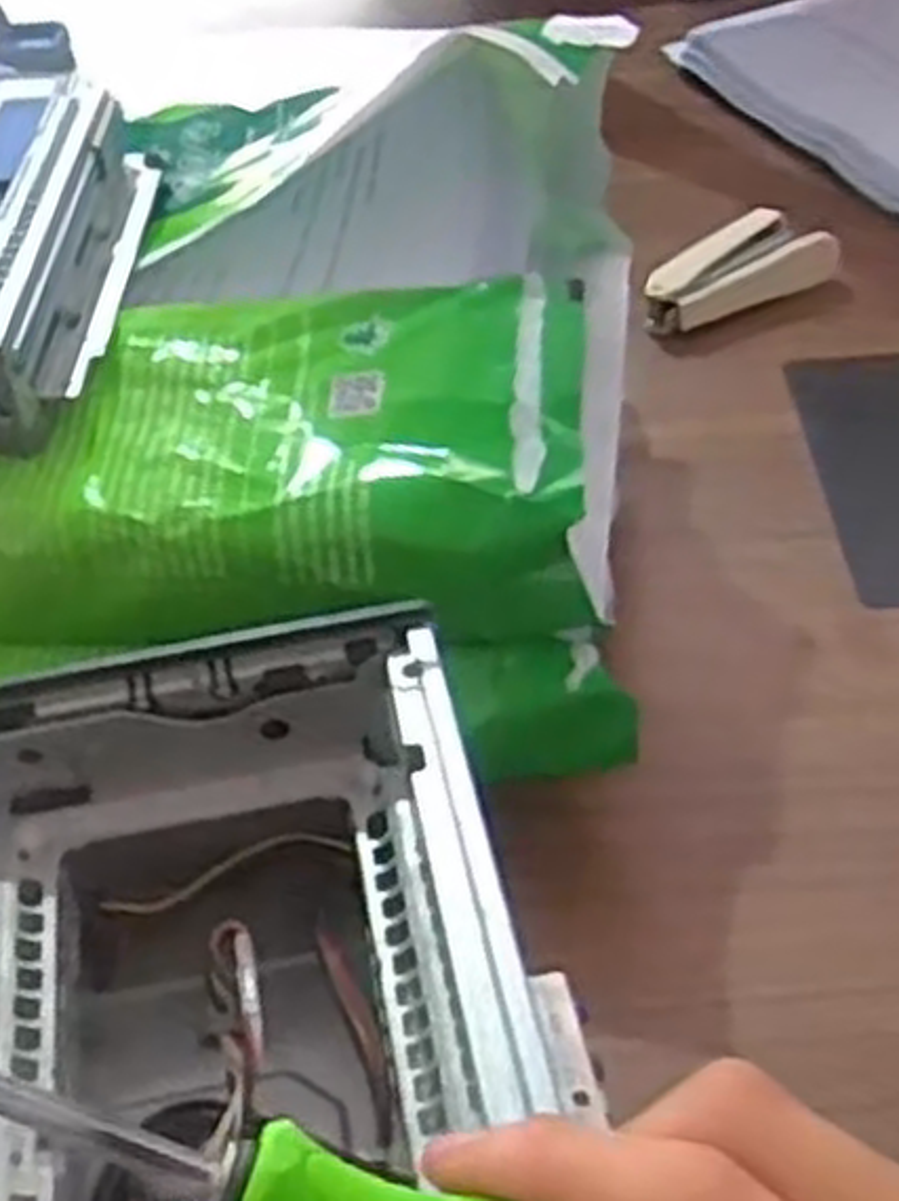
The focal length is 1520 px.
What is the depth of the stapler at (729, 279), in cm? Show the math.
Edges: (644, 306), (837, 238)
True size ≈ 9.2 cm
Size in the image = √((837 - 644)² + (306 - 238)²) = 205 px
Distance = focal length · true size / size in the image = 1520 · 9.2 / 205 = 68.2 cm
